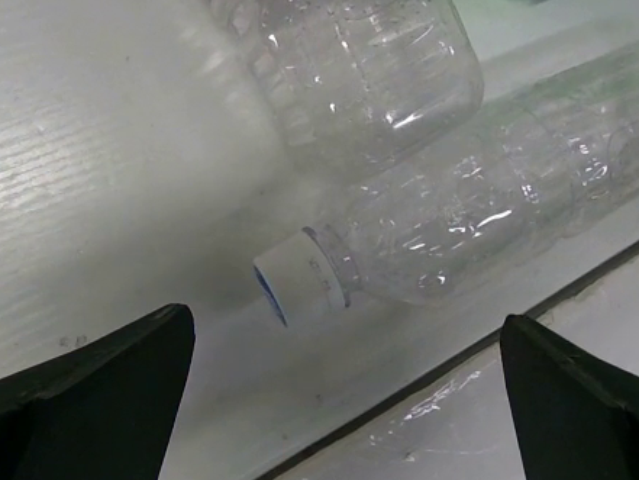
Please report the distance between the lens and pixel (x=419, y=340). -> Maybe 24.7 centimeters.
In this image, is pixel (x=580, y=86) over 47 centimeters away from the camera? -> no
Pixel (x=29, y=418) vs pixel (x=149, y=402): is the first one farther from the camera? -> no
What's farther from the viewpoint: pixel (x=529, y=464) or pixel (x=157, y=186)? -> Pixel (x=157, y=186) is farther.
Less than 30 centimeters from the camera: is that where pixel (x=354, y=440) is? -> yes
